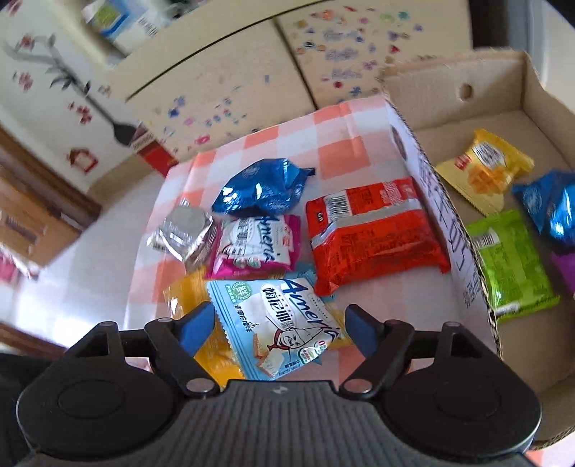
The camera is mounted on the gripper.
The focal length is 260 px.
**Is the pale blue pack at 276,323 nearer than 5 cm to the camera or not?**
No.

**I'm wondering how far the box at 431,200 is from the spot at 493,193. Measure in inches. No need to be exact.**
2

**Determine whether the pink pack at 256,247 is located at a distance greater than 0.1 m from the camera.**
Yes.

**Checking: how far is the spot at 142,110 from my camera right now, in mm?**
344

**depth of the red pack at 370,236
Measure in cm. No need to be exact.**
19

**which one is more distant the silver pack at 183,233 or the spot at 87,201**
spot at 87,201

